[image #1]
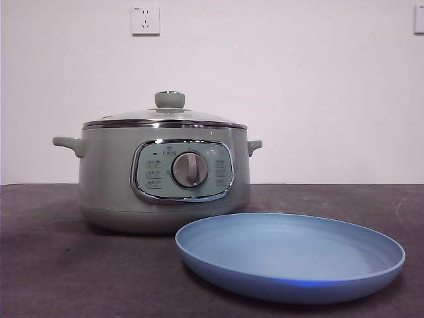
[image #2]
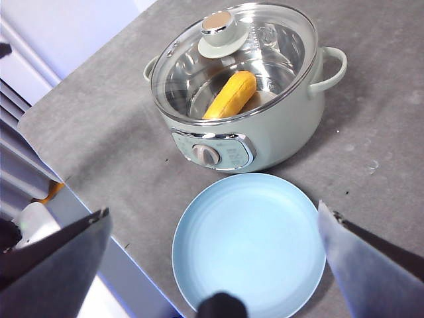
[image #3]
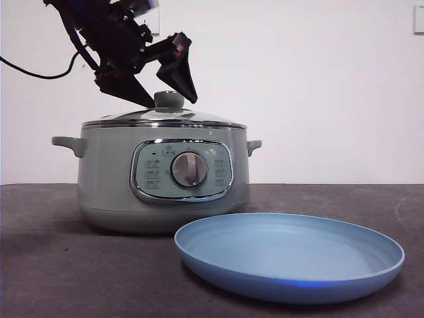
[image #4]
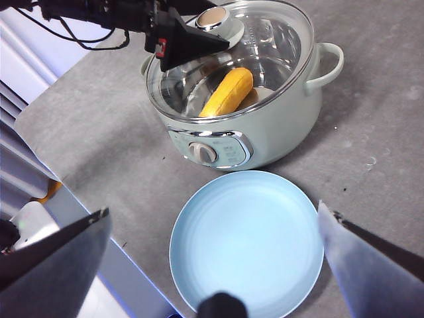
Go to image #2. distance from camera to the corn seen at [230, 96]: 450 mm
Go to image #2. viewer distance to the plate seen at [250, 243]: 394 mm
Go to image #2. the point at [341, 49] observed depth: 549 mm
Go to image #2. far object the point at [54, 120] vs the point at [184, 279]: The point at [54, 120]
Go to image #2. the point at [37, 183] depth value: 1568 mm
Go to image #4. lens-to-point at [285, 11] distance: 424 mm
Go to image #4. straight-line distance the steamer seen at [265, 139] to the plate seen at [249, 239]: 134 mm
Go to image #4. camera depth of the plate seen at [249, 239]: 395 mm
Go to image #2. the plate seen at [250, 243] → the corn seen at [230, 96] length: 216 mm
